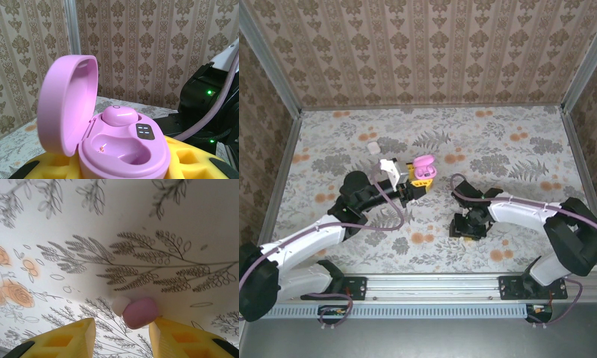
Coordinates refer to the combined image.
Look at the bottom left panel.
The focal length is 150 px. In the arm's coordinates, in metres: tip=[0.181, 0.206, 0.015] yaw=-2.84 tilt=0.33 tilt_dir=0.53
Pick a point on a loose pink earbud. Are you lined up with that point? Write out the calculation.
Loose pink earbud: pixel (140, 313)
Where the gripper would land: (125, 315)
Error right in the picture ≈ 0.011 m
Error up in the picture ≈ 0.014 m
Picture right, in the arm's axes = (cos(yaw), sin(yaw)) = (cos(-2.84), sin(-2.84)) = (-0.955, -0.297)
Picture up, in the arm's axes = (-sin(yaw), cos(yaw)) = (0.297, -0.955)
Move = error right × picture right + error up × picture up = 0.011 × (-0.955, -0.297) + 0.014 × (0.297, -0.955) = (-0.006, -0.017) m
Target = tip + move = (0.181, 0.206) + (-0.006, -0.017) = (0.175, 0.189) m
Length of the move = √((-0.006)² + (-0.017)²) = 0.018 m
Lined up (within 0.02 m)? 0.018 < 0.02, so yes
